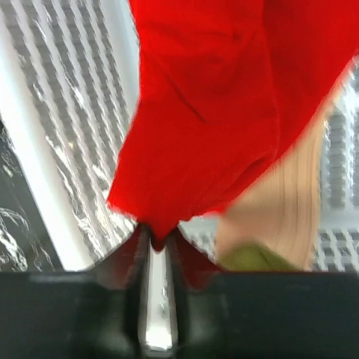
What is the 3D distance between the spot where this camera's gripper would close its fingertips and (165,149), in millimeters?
38

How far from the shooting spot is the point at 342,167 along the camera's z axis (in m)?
0.22

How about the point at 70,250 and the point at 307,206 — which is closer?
the point at 70,250

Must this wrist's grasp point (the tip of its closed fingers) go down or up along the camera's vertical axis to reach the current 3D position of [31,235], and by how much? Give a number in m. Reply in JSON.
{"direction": "down", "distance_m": 0.047}

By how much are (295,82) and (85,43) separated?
137 millimetres

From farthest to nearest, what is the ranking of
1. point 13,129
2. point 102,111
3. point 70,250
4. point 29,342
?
1. point 102,111
2. point 70,250
3. point 13,129
4. point 29,342

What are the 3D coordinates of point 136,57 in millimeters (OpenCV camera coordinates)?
(-33, -94, 225)

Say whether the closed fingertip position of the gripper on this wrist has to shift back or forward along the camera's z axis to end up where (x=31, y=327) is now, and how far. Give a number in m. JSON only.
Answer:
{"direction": "back", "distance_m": 0.114}

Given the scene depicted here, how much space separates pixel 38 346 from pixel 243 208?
0.682 feet

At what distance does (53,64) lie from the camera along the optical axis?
0.17m

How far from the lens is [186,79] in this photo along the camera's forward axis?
0.16m

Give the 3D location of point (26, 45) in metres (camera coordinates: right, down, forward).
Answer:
(-0.085, -0.074, 0.157)

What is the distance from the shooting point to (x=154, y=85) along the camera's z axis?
167 millimetres

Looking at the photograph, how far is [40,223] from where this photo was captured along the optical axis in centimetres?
33.0

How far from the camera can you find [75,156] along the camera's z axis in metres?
0.19

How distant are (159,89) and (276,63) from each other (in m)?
0.07

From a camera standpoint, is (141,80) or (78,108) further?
(78,108)

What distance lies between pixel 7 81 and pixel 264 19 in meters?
0.15

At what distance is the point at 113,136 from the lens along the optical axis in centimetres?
21.9

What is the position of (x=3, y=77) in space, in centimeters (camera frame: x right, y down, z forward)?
(-9.3, -5.4, 14.8)

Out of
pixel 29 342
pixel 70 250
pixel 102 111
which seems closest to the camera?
pixel 29 342

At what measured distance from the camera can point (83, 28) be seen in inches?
7.54

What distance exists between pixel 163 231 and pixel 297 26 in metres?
0.14

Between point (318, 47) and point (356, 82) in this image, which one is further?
point (356, 82)

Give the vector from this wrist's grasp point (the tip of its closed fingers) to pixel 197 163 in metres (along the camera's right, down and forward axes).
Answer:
(0.020, -0.029, 0.004)

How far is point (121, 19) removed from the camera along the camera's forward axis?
0.22 m

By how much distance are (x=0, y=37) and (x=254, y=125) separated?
0.14 m
